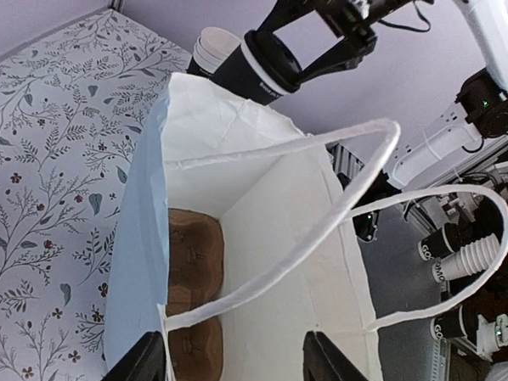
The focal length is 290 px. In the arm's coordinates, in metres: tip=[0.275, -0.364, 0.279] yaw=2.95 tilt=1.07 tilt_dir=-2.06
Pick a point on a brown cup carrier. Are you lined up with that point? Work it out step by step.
Brown cup carrier: at (197, 245)
Where the gripper would land, going straight down: (128, 350)
Gap right in the picture ~ 0.060 m
Gap up in the picture ~ 0.129 m
Picture right, in the arm's axes = (cos(yaw), sin(yaw)) = (cos(2.95), sin(2.95)) = (-0.982, 0.190)
Picture up, in the arm's axes = (-sin(yaw), cos(yaw)) = (-0.190, -0.982)
Move = gap right * picture right + gap up * picture up = 0.060 * (-0.982, 0.190) + 0.129 * (-0.190, -0.982) = (-0.083, -0.115) m
New position = tip + move = (0.275, -0.364) + (-0.083, -0.115) = (0.192, -0.479) m
Length of the move = sqrt((-0.083)**2 + (-0.115)**2) = 0.142 m
Lined up (within 0.02 m)? 0.142 >= 0.02, so no
